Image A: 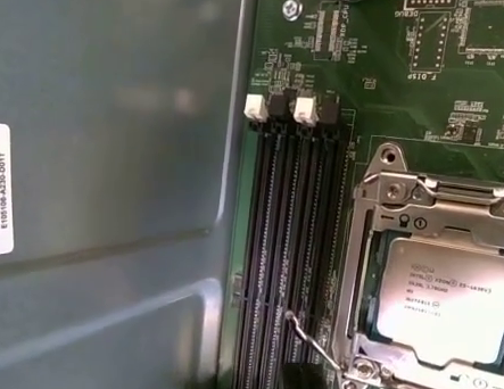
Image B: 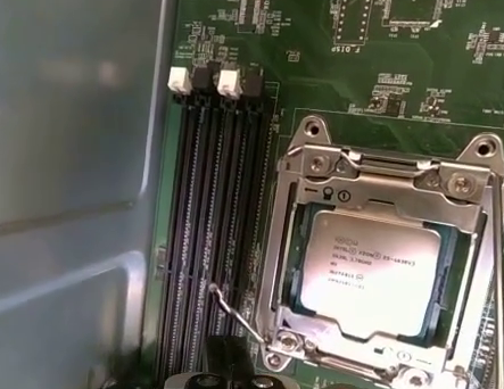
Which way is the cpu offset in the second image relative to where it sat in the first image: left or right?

Left

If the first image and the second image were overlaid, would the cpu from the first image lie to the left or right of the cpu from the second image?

Right

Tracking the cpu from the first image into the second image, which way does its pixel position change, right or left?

Left

